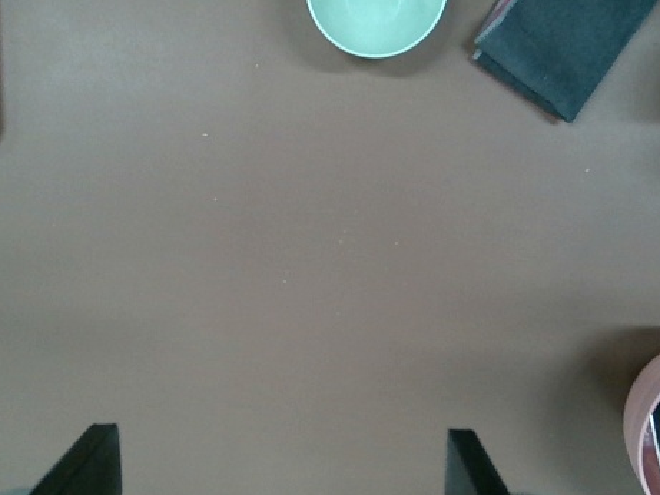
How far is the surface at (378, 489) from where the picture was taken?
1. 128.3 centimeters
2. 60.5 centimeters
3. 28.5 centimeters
2
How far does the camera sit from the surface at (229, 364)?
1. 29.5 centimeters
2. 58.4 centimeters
2
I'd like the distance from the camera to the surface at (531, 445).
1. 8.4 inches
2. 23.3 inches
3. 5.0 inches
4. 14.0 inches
2
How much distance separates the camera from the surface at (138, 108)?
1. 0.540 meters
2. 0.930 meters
1
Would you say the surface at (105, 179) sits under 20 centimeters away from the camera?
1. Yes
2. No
2
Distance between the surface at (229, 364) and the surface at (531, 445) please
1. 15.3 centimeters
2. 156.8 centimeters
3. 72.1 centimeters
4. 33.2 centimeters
4
